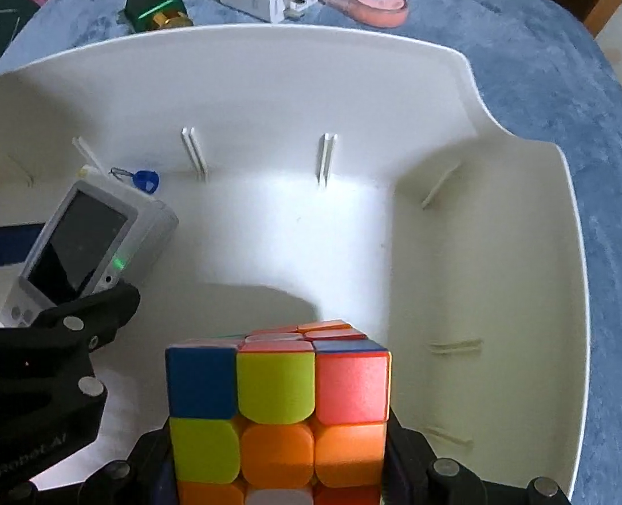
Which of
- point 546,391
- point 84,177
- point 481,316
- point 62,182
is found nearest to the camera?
point 546,391

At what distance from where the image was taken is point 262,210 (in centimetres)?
16.0

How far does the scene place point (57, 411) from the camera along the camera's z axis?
0.186ft

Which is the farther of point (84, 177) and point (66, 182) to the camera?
point (66, 182)

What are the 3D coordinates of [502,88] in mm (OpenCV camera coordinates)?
(136, -121, 205)

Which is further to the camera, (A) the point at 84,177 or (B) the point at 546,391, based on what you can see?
(A) the point at 84,177

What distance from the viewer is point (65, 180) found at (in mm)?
161

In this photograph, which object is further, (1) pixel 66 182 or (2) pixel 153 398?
(1) pixel 66 182

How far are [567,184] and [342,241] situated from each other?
0.326ft

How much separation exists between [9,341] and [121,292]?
0.056 meters

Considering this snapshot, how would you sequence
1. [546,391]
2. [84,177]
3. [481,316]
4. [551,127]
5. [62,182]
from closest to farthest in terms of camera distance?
[546,391] → [481,316] → [84,177] → [62,182] → [551,127]

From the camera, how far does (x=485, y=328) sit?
0.366ft

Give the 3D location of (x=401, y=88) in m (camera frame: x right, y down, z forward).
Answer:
(0.031, -0.056, 0.108)

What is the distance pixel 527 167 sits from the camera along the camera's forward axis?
9.5 cm

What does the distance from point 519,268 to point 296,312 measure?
0.089 meters

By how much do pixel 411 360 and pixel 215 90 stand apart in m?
0.132

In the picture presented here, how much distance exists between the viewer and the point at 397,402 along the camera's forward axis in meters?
0.137

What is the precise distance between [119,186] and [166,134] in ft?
0.099

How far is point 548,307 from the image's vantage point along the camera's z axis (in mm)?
80

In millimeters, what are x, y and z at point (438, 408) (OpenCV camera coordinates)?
(55, 63, 131)

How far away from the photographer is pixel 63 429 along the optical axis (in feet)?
0.186

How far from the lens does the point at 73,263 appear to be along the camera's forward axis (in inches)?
4.87

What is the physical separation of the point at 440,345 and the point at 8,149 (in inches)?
9.22
